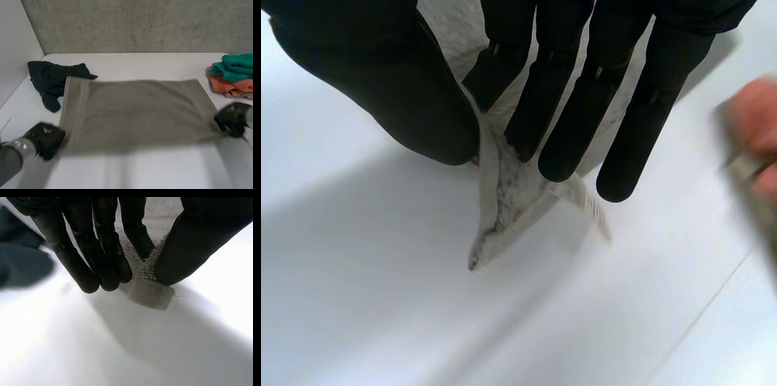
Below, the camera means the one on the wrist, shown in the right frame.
When pixel (x=722, y=329) and pixel (x=305, y=100) are compared by camera distance, the farther is pixel (x=722, y=329).
The range from the camera to pixel (x=711, y=103) is 31.0 cm.
The camera is separated from pixel (x=278, y=59) by 16.5 cm.
The distance between the lens and pixel (x=342, y=321) is 16.0 cm.
distance from pixel (x=711, y=103) to pixel (x=278, y=59) is roughly 34.9 cm
